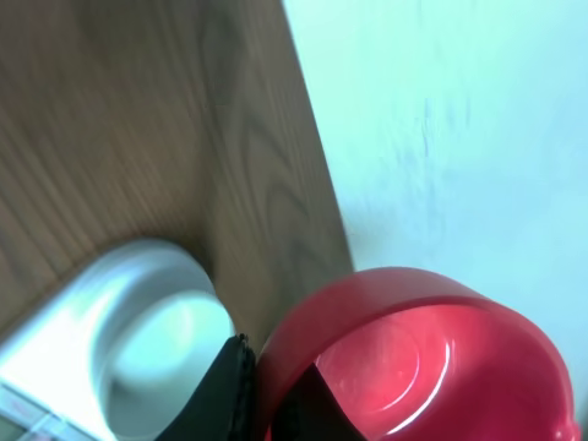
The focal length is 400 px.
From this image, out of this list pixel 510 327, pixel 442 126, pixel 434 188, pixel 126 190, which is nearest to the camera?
pixel 510 327

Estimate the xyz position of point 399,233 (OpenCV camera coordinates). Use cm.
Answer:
(14.5, 1.8, 56.1)

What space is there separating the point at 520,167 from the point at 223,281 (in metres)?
0.320

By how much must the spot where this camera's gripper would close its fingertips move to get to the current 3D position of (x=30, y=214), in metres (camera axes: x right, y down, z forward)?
(-0.177, -0.038, 0.170)

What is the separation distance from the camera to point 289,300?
0.557 metres

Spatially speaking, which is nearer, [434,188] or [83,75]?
[83,75]

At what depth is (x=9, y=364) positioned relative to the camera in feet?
0.836

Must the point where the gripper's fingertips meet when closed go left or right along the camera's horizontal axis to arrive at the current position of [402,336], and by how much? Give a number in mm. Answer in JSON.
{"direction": "right", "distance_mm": 34}

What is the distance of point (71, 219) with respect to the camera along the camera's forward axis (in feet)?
0.949

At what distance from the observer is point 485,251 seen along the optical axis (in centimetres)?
49.4

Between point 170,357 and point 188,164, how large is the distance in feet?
0.572

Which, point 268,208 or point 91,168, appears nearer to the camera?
point 91,168

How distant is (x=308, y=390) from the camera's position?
0.068m

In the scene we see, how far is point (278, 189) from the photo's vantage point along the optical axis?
47.8 centimetres

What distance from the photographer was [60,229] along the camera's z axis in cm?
28.4

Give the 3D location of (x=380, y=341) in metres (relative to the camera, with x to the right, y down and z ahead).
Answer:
(0.021, 0.029, 0.098)

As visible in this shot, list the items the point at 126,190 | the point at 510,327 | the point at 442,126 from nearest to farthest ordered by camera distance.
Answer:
1. the point at 510,327
2. the point at 126,190
3. the point at 442,126

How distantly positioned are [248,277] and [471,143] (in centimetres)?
27.8

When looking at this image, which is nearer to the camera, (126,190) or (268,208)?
(126,190)

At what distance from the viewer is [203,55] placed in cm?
34.9

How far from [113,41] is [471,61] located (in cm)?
29.0

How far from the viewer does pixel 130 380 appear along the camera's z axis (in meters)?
0.318

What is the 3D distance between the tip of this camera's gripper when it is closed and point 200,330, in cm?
27.0

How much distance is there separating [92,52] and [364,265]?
51.2 cm

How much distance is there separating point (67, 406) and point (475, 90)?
43.1cm

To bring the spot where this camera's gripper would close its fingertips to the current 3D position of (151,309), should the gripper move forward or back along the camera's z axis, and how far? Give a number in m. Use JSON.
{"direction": "forward", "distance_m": 0.182}

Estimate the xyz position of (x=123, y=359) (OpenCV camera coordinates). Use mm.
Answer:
(-137, 111, 308)
